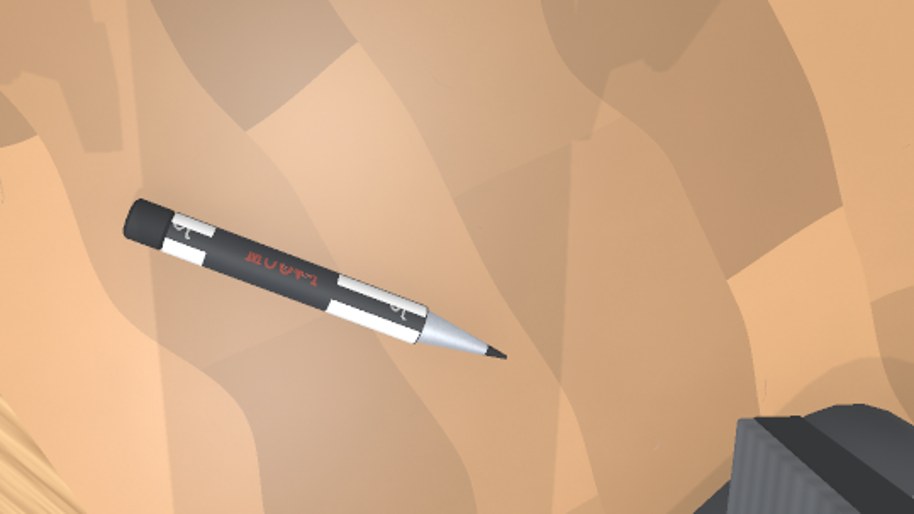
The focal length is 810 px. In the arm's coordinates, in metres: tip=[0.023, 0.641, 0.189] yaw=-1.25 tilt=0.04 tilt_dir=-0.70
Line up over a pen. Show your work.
Pen: pixel (295, 279)
Going straight down, the gripper lands at: (332, 281)
Gap right in the picture ≈ -0.009 m
Gap up in the picture ≈ 0.001 m
Picture right, in the arm's axes = (cos(yaw), sin(yaw)) = (cos(-1.25), sin(-1.25)) = (0.315, -0.949)
Picture up, in the arm's axes = (-sin(yaw), cos(yaw)) = (0.949, 0.315)
Move = gap right · picture right + gap up · picture up = -0.009 · (0.315, -0.949) + 0.001 · (0.949, 0.315) = (-0.002, 0.009) m
Target = tip + move = (0.023, 0.641) + (-0.002, 0.009) = (0.021, 0.650) m
Distance to move = √((-0.002)² + 0.009²) = 0.009 m
Lined up already (within 0.02 m)? 0.009 < 0.02, so yes
